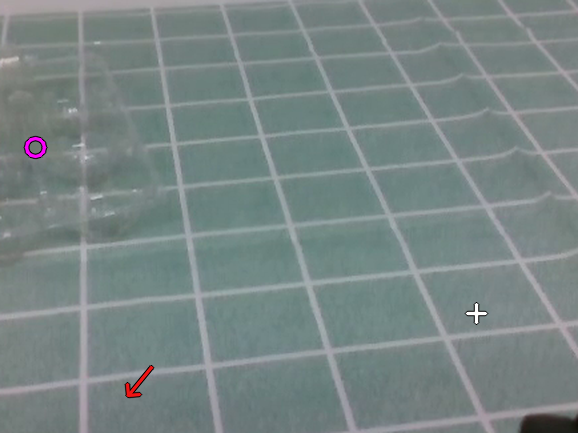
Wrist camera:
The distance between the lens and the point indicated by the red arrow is 30.8 cm.
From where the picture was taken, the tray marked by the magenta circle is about 41.9 cm away.
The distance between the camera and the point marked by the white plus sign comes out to 35.7 cm.
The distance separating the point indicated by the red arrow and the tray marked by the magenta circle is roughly 17.0 cm.
